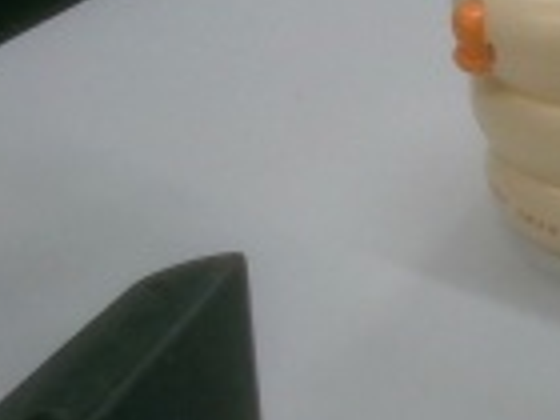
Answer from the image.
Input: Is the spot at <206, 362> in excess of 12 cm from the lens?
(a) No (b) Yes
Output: a
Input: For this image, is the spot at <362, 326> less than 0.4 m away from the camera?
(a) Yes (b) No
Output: a
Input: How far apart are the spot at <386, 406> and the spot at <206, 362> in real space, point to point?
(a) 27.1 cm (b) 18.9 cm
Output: b
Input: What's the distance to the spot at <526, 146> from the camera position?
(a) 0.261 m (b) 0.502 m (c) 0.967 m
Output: a
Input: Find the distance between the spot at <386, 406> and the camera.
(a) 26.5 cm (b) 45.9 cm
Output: a
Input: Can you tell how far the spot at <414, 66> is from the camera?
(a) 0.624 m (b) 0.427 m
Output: b
